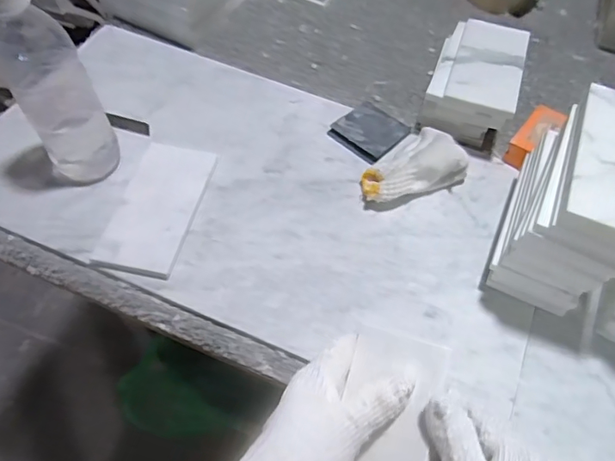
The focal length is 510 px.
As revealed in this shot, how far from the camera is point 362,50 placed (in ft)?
2.326

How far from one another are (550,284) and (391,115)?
0.282 meters

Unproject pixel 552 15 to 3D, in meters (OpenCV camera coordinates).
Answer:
(0.381, -0.335, 0.767)

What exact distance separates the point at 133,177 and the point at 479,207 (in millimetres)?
368

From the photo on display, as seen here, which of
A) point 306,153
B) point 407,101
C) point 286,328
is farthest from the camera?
point 407,101

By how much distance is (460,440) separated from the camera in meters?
0.293

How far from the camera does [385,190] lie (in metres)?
0.519

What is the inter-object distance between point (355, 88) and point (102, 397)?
930 millimetres

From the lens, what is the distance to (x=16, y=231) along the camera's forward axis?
1.765ft

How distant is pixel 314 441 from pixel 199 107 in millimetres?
433

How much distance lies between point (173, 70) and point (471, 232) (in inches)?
16.11

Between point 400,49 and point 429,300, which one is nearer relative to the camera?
point 429,300

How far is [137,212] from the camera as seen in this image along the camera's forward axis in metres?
0.520

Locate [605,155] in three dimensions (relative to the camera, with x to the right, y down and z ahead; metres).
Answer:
(0.235, -0.059, 0.387)

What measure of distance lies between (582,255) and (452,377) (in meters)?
0.150

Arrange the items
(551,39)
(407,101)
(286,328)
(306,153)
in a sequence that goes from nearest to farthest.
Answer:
(286,328) → (306,153) → (407,101) → (551,39)

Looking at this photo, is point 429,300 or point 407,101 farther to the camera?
point 407,101

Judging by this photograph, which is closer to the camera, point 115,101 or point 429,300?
point 429,300

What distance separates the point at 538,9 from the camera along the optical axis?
0.778 metres

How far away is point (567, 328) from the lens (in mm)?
464

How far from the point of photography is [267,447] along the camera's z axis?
0.971 ft

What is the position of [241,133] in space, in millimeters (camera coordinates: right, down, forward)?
(-75, -110, 590)

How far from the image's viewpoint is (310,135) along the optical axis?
0.593 meters
